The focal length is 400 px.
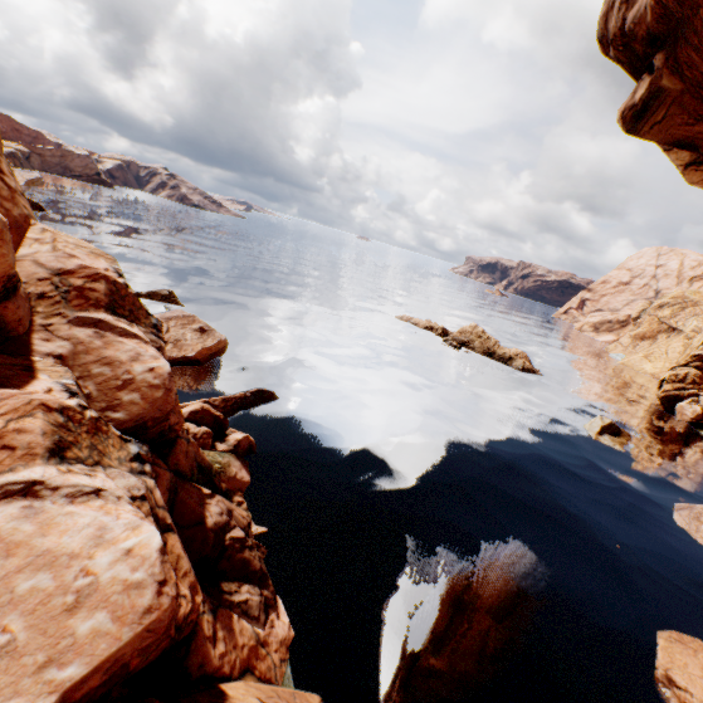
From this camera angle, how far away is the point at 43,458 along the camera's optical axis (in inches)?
212

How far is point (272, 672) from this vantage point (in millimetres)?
7892

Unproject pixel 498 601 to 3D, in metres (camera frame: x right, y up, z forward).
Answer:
(4.26, -7.22, 11.27)

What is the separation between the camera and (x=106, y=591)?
4.44 metres

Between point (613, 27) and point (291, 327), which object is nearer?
point (613, 27)

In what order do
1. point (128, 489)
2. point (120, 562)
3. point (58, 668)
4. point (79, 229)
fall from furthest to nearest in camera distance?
point (79, 229) > point (128, 489) > point (120, 562) > point (58, 668)

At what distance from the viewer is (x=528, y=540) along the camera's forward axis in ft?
47.0

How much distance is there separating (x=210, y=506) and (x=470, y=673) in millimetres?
7210

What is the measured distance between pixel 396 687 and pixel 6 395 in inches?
359

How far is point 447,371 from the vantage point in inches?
1274

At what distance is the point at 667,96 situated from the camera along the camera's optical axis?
18.1m

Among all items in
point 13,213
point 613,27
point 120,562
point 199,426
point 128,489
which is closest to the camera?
point 120,562

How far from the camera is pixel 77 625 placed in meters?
4.22

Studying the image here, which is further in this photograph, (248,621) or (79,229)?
(79,229)

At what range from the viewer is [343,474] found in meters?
15.3

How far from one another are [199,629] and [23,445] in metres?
4.05

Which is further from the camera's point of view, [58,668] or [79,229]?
[79,229]

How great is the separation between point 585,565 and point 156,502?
570 inches

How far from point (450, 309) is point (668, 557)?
56.5 metres

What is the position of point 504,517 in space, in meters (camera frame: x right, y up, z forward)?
(6.01, -6.48, 15.30)

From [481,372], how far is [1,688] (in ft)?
113

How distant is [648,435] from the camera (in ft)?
99.0

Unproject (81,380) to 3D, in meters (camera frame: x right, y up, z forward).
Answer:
(-4.98, -0.54, 7.69)
